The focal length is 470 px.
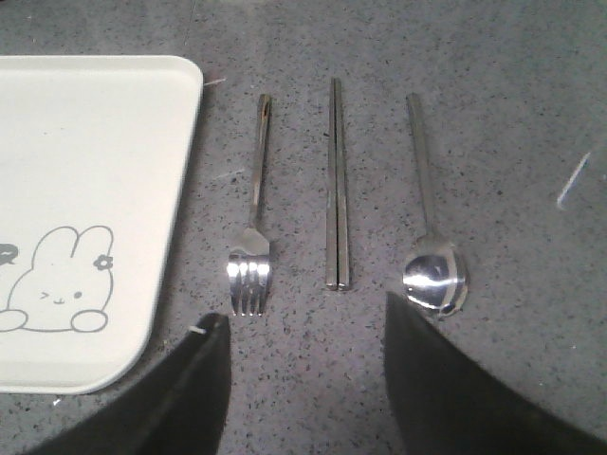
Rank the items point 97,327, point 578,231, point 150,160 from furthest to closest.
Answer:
point 150,160, point 578,231, point 97,327

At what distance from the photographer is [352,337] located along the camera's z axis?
10.09 inches

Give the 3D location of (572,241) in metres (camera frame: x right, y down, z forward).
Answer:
(0.166, 0.015, 0.287)

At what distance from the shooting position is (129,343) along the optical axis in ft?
0.841

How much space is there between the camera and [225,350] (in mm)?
105

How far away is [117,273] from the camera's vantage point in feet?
0.923

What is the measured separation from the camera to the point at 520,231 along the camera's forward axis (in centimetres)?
29.2

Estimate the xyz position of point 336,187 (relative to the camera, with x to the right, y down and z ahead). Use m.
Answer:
(0.024, -0.020, 0.315)

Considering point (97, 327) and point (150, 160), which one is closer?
point (97, 327)

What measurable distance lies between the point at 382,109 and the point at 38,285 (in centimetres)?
26.3

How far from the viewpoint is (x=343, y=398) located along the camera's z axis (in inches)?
9.38

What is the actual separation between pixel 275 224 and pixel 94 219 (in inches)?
4.64

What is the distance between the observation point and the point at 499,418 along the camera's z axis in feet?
0.224

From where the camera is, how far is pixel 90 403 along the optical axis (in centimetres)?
24.1

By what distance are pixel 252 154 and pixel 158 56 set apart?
12.6 cm

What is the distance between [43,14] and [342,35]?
28.4 cm

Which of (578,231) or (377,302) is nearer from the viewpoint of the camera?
(377,302)

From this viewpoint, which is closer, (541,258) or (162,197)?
(541,258)

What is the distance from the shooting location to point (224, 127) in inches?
13.88

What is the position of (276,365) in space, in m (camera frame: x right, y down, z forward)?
(-0.013, 0.079, 0.249)

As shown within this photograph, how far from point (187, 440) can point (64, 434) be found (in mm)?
19

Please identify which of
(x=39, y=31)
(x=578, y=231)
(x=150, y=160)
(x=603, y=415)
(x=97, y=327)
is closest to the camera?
(x=603, y=415)

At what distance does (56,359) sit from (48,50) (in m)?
0.287
